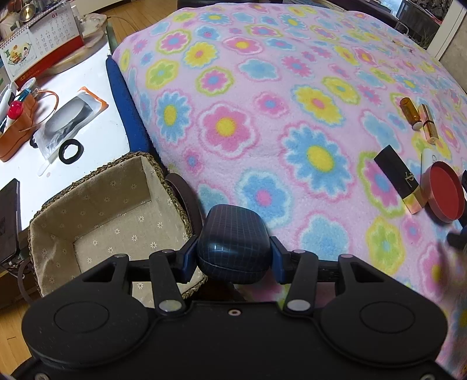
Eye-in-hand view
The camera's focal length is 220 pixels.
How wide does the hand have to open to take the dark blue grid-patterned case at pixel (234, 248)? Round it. Around 4 cm across.
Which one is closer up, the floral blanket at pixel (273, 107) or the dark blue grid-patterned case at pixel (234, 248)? The dark blue grid-patterned case is closer.
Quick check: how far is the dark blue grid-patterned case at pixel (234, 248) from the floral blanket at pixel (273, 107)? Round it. Roughly 17 cm in a straight line.
